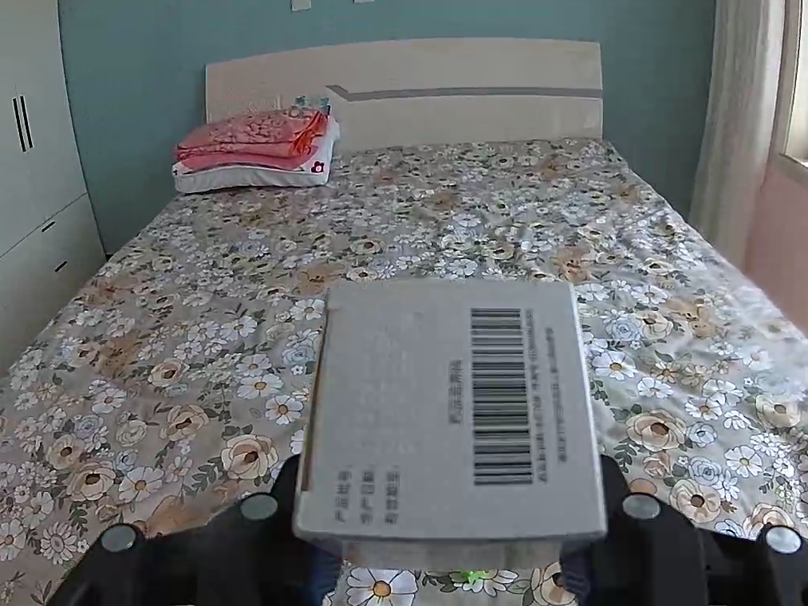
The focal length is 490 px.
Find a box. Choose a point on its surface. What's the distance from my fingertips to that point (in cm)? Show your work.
Where the fingertips would meet: at (454, 422), depth ≈ 13.1 cm
Box: at (451, 439), depth ≈ 6.7 cm
Ahead = object depth - fingertip depth = 6.7 - 13.1 = -6.4 cm
Right of the fingertips ≈ 0.0 cm
Down from the fingertips ≈ -1.4 cm
Total distance = √(ahead² + right² + down²) = √((-6.4)² + 0.0² + (-1.4)²) = 6.6 cm
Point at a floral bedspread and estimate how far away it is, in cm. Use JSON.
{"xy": [159, 399], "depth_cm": 75.3}
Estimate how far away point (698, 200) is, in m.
2.145
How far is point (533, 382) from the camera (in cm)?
7.4
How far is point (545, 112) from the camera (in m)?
2.045
